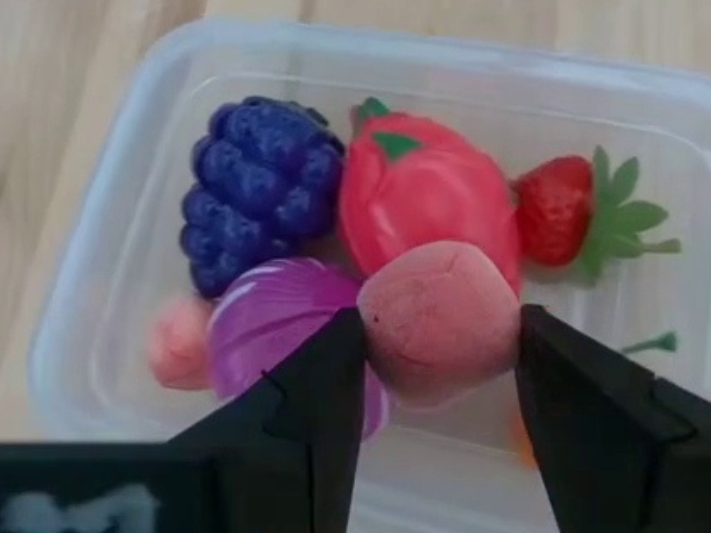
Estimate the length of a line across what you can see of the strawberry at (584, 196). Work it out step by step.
Real span ≈ 3.1 cm
Endpoints: (572, 156), (605, 260)
Span in the image = sqrt((605 - 572)^2 + (260 - 156)^2) = 109 px
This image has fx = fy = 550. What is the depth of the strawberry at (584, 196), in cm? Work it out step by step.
Distance from the camera = focal length * real span / span in the image = 550 * 3.1 / 109 = 15.6 cm
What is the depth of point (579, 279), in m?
0.171
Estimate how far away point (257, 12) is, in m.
0.223
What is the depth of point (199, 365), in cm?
15.6
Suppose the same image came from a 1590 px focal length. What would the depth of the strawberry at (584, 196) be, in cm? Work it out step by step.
Distance from the camera = focal length * real span / span in the image = 1590 * 3.1 / 109 = 45.2 cm
